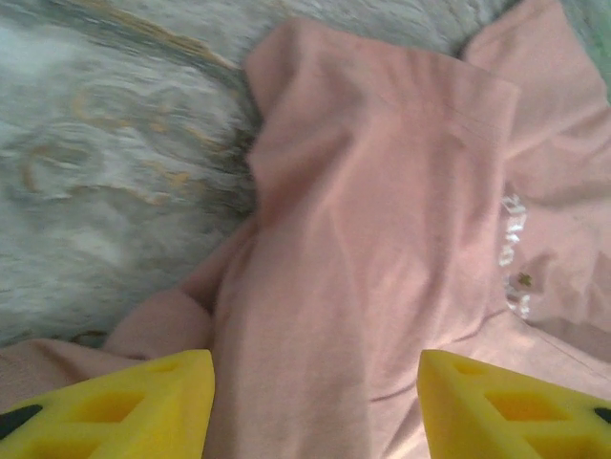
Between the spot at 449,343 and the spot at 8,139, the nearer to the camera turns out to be the spot at 8,139.
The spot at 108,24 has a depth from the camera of 12 centimetres.
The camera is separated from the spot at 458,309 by 19 centimetres.
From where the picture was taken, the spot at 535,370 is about 26 centimetres away.
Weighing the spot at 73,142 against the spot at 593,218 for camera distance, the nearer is the spot at 73,142.
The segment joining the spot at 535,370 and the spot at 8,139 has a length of 32 centimetres.
